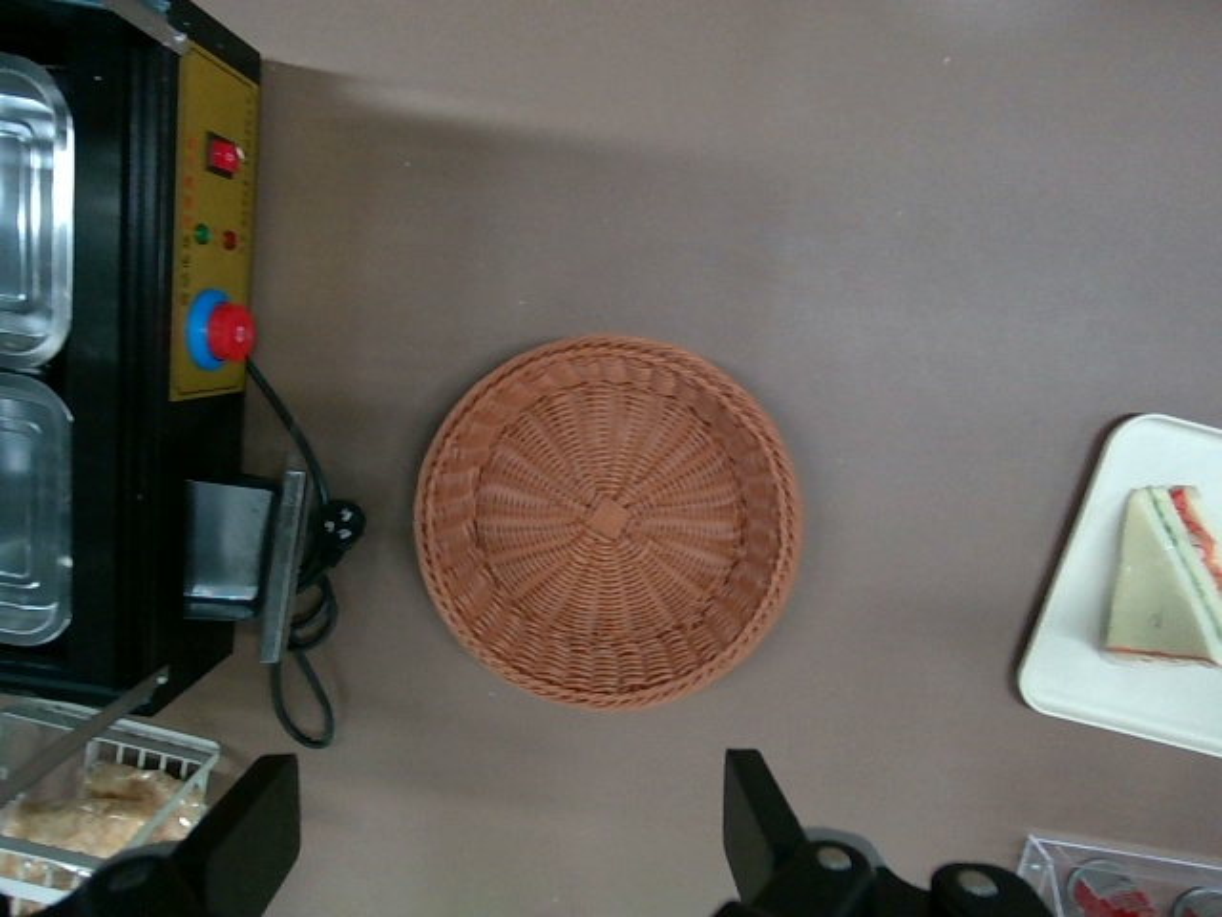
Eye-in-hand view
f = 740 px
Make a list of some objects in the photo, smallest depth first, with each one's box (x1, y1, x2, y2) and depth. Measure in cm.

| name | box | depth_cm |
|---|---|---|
| black electric machine | [0, 0, 260, 711] | 44.8 |
| clear plastic container | [0, 373, 73, 646] | 49.8 |
| clear plastic bin | [0, 699, 220, 915] | 50.7 |
| sandwich | [1104, 485, 1222, 665] | 57.7 |
| round wicker basket | [414, 336, 800, 709] | 59.3 |
| packaged bread | [0, 762, 204, 890] | 60.4 |
| white rectangular plate | [1018, 415, 1222, 757] | 62.1 |
| clear plastic bin | [1018, 835, 1222, 917] | 65.6 |

